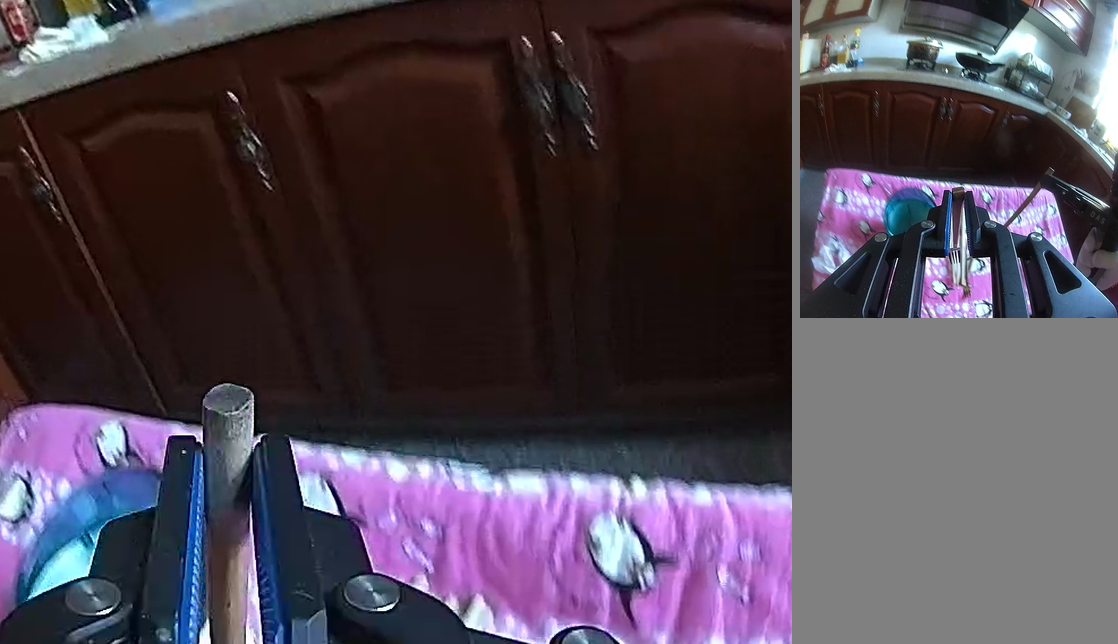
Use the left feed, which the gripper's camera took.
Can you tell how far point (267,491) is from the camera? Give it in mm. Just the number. 104
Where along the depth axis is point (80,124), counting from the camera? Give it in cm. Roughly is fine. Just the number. 96
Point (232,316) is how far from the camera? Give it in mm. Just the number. 1144
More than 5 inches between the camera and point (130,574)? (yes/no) No
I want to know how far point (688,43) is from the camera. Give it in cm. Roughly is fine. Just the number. 73
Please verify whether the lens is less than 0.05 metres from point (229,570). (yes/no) No
